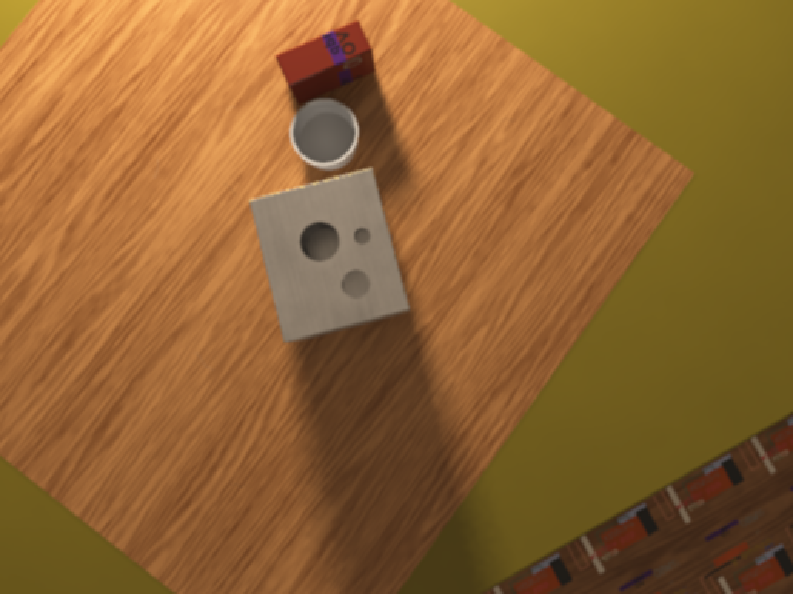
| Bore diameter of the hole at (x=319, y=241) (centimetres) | 2 |
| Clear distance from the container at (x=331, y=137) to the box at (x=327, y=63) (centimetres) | 1 |
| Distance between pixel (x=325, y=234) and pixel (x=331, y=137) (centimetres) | 8 |
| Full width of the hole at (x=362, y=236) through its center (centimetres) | 1 |
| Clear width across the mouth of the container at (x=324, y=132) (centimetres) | 4 |
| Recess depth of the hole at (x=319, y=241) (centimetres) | 3 |
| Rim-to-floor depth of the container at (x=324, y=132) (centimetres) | 2 |
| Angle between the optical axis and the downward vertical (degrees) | 2 |
